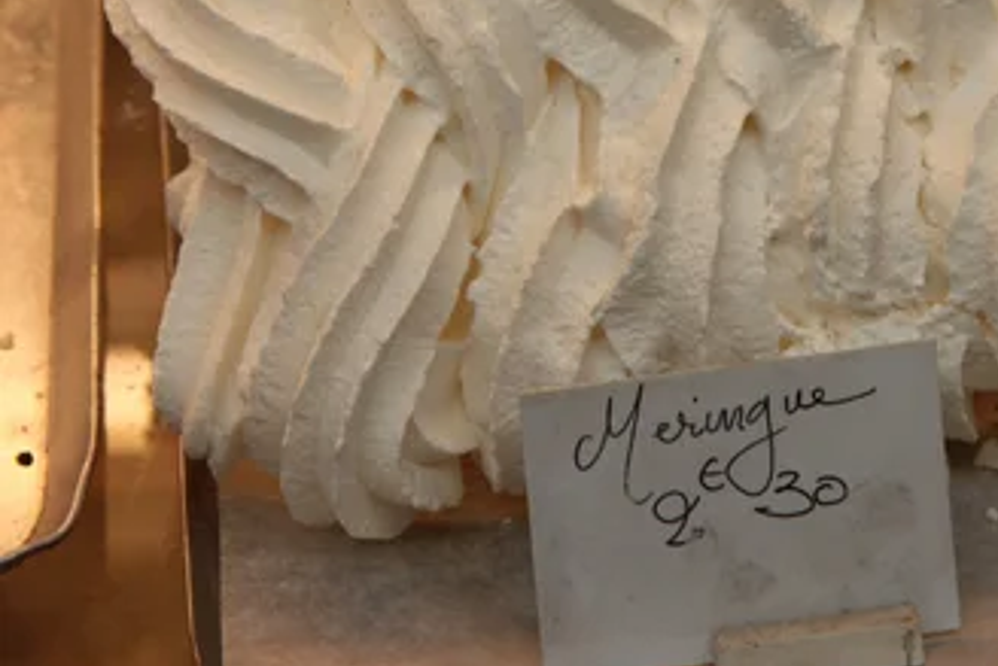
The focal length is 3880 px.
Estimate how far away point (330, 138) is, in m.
0.601
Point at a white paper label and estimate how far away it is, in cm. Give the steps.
Location: (734, 506)
Edge pixels: (533, 551), (944, 457)
Apparent size = sqrt((944 - 533)^2 + (551 - 457)^2) = 422 px
Physical size: about 6.5 cm
Depth = focal length * physical size / apparent size = 3880 * 6.5 / 422 = 59.8 cm
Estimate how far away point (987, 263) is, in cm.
60.4
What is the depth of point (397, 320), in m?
0.598
